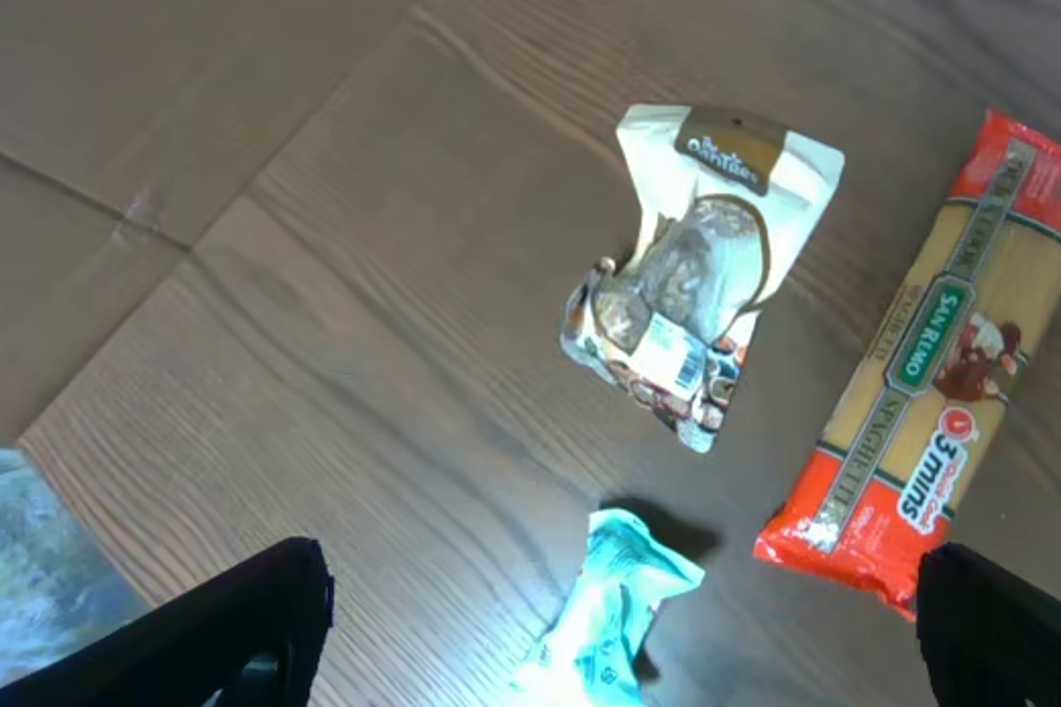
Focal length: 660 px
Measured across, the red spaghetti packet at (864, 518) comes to 83 millimetres.
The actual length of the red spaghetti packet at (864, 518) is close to 304 millimetres.
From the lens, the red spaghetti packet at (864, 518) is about 379 millimetres away.
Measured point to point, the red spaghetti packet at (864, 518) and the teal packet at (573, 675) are 189 millimetres apart.
